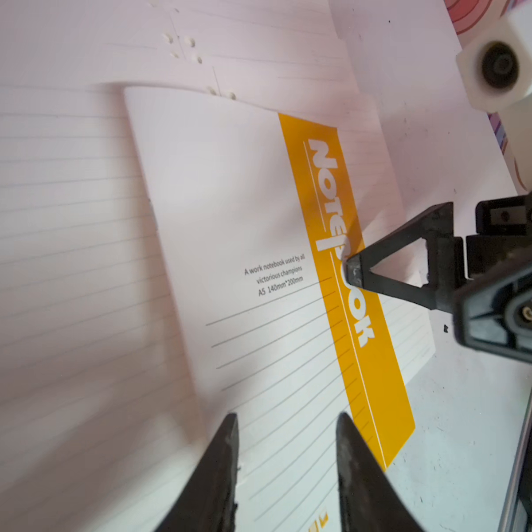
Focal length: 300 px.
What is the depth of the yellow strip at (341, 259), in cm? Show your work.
True size ≈ 21.9 cm
Opposite edges: (306, 121), (393, 458)
Size in pixels = √((393 - 306)² + (458 - 121)²) = 348 px
Distance from the camera = focal length · true size / size in pixels = 300 · 21.9 / 348 = 18.9 cm
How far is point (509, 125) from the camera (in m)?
0.15
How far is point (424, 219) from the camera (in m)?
0.19
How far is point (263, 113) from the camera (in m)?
0.17
